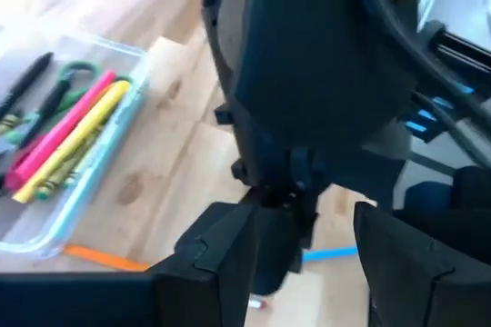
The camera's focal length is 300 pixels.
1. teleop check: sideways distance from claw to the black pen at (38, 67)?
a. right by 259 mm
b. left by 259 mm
b
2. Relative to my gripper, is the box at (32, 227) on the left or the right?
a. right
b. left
b
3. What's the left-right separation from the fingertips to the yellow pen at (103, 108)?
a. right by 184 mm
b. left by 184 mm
b
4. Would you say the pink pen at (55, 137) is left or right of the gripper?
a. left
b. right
a
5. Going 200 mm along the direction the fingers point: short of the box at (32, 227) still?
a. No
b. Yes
a
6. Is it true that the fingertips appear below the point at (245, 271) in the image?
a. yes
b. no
b
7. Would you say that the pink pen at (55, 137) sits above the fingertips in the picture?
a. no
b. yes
b
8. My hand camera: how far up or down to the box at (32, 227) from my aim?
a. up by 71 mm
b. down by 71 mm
b
